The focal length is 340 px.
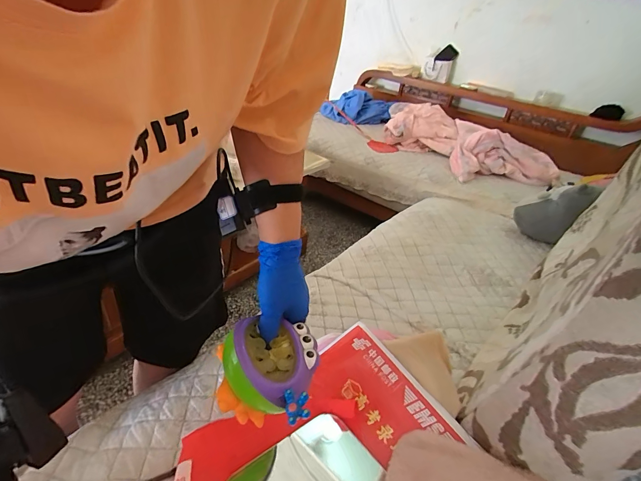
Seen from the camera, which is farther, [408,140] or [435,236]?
[408,140]

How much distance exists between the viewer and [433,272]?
33.85 inches

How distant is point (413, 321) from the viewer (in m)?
0.71

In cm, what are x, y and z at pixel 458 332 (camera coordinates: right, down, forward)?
(28.8, 19.2, 70.8)

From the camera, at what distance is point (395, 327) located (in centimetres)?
68.8

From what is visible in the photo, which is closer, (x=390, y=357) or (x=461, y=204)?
(x=390, y=357)

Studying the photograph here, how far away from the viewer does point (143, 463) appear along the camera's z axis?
1.434 feet

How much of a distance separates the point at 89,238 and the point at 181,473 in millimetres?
303

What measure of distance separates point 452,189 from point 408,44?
124.5 centimetres

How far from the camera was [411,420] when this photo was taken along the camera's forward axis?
1.528 feet

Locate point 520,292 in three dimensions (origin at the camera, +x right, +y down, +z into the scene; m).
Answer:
(0.491, 0.128, 0.831)

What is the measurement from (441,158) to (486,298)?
33.61 inches

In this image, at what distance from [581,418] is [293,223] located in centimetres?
35.2

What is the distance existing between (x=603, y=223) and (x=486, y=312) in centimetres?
29.5

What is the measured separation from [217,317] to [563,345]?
0.57 metres

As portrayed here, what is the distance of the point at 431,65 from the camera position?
195.5 centimetres

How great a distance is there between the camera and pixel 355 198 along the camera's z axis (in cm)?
149.1

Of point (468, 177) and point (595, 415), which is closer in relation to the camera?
point (595, 415)

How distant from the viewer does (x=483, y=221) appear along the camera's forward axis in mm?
1104

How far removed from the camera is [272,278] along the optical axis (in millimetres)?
405

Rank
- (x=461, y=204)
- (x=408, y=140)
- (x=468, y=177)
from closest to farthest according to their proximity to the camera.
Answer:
(x=461, y=204) < (x=468, y=177) < (x=408, y=140)

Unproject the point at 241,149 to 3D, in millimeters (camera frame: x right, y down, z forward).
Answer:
(-94, -108, 401)

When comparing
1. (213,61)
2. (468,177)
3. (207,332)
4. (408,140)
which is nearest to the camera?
(213,61)
